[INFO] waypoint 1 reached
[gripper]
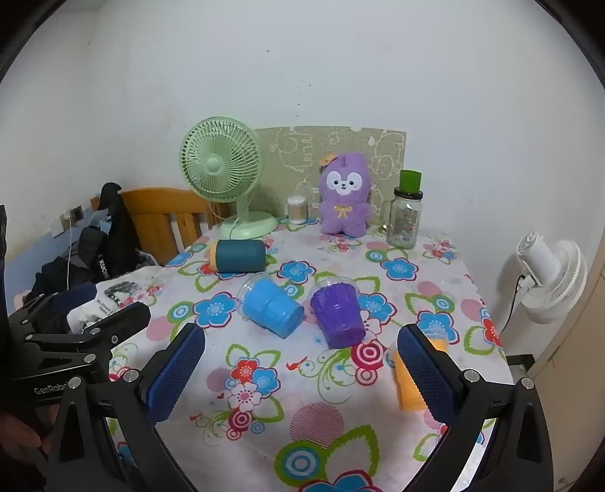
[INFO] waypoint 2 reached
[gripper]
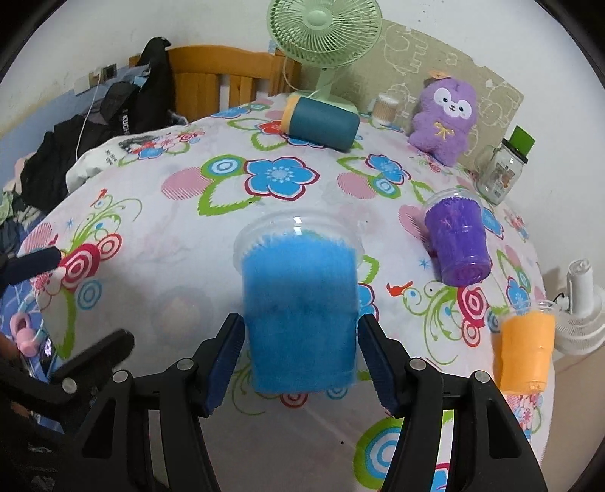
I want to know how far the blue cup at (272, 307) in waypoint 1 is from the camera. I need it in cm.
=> It's about 30.6 cm away.
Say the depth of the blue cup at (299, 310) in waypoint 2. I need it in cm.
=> I'd estimate 9.0 cm.
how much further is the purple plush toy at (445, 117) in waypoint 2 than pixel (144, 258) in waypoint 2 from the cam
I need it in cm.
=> Around 18.7 cm deeper.
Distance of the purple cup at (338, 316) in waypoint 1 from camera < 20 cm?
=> No.
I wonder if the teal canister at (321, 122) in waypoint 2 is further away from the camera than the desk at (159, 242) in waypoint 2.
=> Yes.
